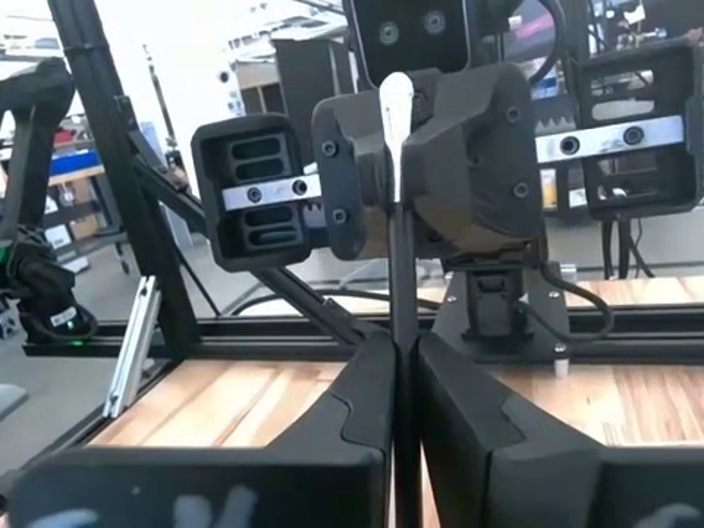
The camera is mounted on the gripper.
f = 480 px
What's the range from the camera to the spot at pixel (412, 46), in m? 0.19 m.
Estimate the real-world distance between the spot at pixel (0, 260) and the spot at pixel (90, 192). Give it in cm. 395 cm.
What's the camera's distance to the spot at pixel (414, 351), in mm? 96 mm.
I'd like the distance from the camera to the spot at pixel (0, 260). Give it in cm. 59 cm.
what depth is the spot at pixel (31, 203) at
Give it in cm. 61 cm.
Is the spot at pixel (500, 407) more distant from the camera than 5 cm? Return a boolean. True
